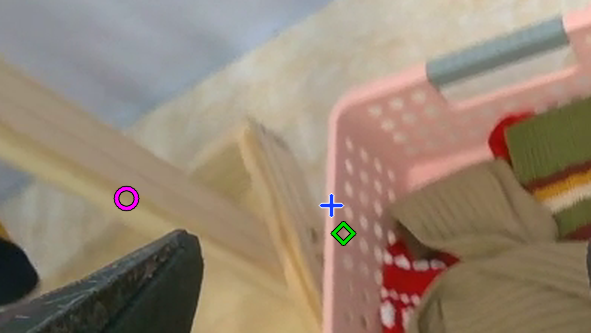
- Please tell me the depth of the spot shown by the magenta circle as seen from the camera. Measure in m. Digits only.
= 0.325
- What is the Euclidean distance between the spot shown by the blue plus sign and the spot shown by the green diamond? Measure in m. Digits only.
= 0.017
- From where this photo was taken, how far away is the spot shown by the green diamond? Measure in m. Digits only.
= 0.359
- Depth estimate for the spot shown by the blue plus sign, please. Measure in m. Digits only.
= 0.360
